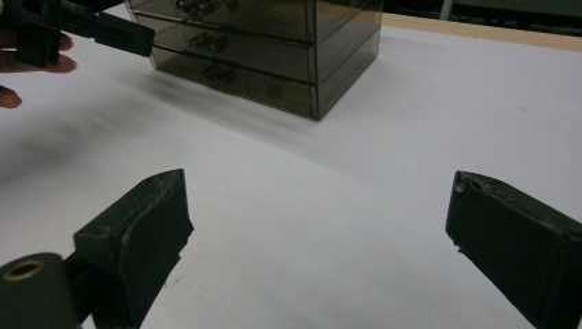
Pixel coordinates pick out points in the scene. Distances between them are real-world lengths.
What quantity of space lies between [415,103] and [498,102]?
0.228ft

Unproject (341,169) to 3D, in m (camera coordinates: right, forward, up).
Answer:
(0.037, 0.221, -0.004)

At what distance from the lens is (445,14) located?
136.9 cm

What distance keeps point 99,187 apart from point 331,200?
0.180 m

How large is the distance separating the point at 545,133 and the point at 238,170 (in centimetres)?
23.7

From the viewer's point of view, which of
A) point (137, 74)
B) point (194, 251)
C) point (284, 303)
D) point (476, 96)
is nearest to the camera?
point (284, 303)

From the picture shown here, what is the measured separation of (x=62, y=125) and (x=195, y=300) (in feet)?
0.820

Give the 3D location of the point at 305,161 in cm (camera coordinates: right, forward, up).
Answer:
(1.1, 23.0, 0.2)

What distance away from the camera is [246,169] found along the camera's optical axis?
0.230 m

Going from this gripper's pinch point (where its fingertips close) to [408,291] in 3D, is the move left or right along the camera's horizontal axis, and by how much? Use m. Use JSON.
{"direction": "right", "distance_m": 0.053}

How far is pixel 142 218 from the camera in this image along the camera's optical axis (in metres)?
0.068

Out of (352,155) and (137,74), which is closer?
(352,155)

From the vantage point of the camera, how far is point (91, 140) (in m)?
0.275

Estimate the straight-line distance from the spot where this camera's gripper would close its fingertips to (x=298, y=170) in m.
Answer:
0.112

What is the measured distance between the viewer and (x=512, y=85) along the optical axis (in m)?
0.271

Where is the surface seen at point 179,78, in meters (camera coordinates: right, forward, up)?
(-0.127, 0.340, 0.097)

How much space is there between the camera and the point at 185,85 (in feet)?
1.078

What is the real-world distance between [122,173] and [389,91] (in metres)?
0.246

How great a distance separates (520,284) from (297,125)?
0.688ft

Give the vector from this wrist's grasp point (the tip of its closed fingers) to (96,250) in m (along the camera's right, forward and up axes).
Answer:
(-0.048, -0.053, -0.011)

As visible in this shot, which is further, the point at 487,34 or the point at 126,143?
the point at 487,34

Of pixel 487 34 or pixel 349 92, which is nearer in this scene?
pixel 349 92

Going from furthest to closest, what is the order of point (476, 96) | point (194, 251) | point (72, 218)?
point (476, 96) → point (72, 218) → point (194, 251)

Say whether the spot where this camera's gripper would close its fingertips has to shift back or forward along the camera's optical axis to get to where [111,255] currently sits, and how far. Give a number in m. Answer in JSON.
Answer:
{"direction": "back", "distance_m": 0.053}

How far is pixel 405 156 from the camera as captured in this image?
22.3 centimetres

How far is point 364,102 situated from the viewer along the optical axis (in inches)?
10.87

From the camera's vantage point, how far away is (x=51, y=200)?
22.7cm
